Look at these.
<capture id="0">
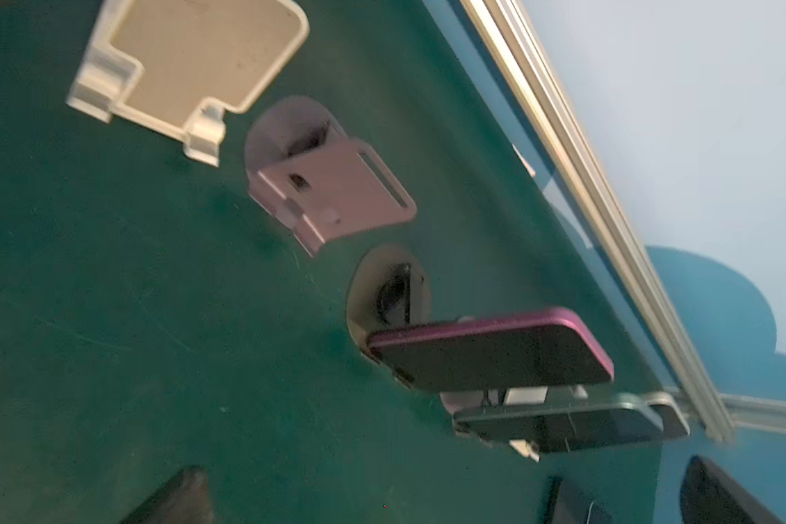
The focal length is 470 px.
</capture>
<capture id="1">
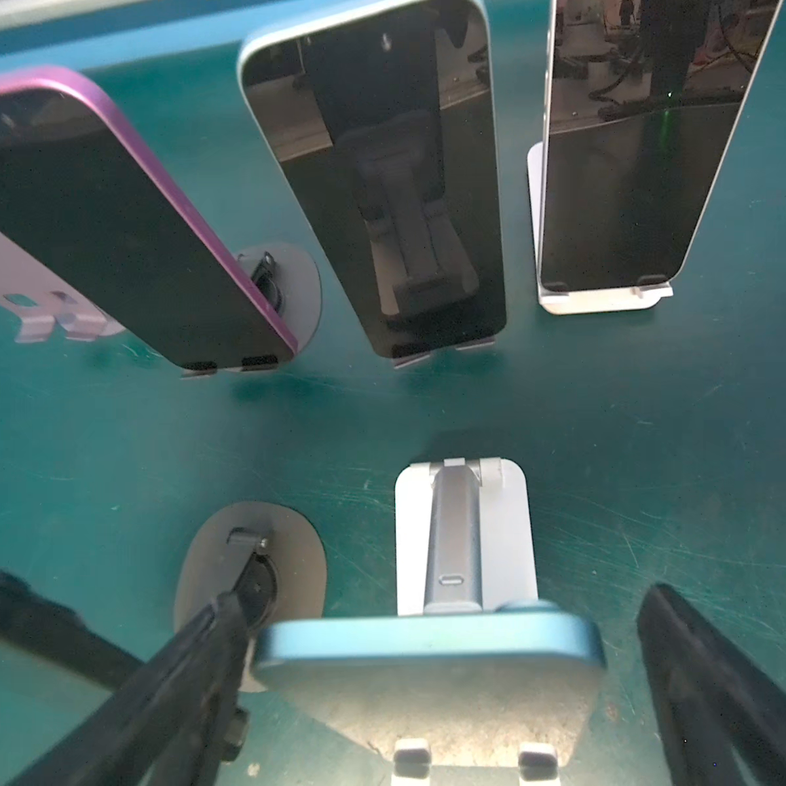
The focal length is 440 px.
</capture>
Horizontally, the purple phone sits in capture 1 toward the left.
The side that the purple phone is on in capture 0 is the right.
